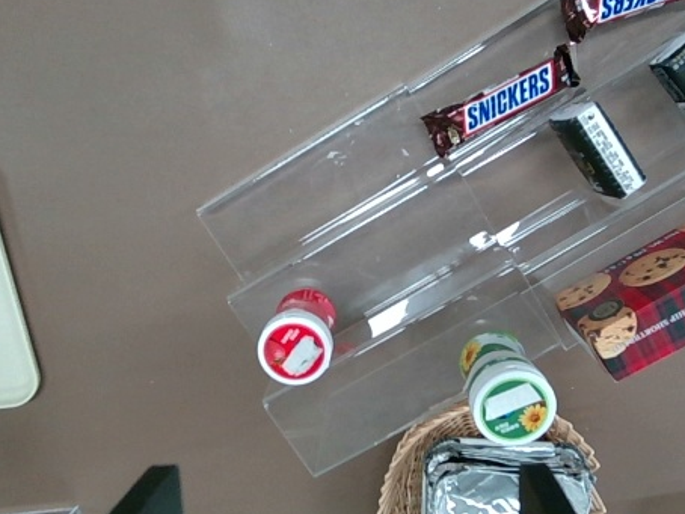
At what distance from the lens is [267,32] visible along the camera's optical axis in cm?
54.9

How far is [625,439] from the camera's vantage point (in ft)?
1.999

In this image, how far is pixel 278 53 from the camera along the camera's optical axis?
1.813 ft

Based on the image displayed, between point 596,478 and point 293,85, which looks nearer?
point 293,85

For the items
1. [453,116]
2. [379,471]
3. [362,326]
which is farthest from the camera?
[379,471]

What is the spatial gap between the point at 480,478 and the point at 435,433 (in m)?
0.063

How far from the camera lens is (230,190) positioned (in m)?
0.578

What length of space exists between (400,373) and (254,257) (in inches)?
7.55

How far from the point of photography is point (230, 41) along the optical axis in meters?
0.553

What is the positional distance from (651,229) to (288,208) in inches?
13.63

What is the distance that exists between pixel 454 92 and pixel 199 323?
33.5cm

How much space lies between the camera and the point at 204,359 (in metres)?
0.622

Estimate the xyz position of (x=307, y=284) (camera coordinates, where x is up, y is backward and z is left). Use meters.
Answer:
(-0.026, -0.572, 0.033)

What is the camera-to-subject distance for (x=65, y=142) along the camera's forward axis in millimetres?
581

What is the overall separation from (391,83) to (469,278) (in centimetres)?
19.6

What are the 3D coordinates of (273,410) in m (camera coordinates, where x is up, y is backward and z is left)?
(-0.128, -0.503, 0.057)

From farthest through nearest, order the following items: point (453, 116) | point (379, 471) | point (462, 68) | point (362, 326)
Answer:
1. point (379, 471)
2. point (362, 326)
3. point (462, 68)
4. point (453, 116)

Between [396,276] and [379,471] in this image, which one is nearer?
[396,276]

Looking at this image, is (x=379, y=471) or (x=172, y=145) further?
(x=379, y=471)

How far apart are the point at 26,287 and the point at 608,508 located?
2.115 ft

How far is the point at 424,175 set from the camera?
1.833 ft

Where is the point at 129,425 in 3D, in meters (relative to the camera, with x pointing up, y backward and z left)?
(-0.177, -0.647, 0.221)

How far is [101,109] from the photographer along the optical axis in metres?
0.572
